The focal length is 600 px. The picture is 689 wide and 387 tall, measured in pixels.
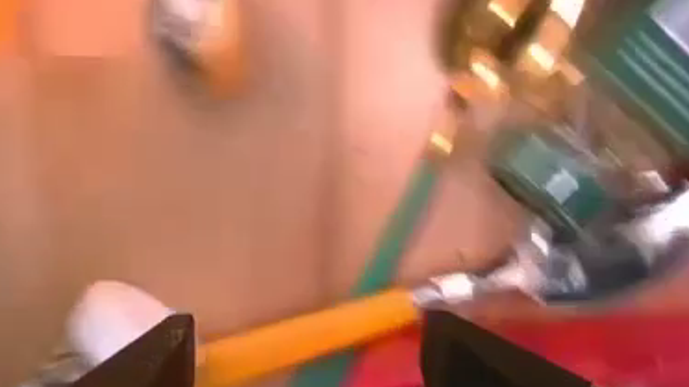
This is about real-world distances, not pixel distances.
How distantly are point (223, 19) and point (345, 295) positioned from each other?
10.7cm

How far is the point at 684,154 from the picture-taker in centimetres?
18.7

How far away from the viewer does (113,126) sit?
0.699 feet

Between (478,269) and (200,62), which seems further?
(478,269)

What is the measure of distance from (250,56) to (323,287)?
0.089 metres

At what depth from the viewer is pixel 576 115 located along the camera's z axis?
0.607ft

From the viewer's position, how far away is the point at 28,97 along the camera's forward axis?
209 millimetres

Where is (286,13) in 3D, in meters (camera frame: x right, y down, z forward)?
(-0.021, -0.063, 0.214)

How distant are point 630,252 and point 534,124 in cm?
5.1

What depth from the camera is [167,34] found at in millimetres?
196

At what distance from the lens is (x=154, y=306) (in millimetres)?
213

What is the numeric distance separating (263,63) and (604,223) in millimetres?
122

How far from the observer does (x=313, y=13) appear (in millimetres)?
215

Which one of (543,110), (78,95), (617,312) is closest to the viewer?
(543,110)

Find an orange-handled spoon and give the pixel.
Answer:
[304,337]

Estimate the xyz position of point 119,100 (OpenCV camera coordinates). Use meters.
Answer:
(-0.082, -0.034, 0.212)

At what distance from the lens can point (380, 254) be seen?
224 millimetres
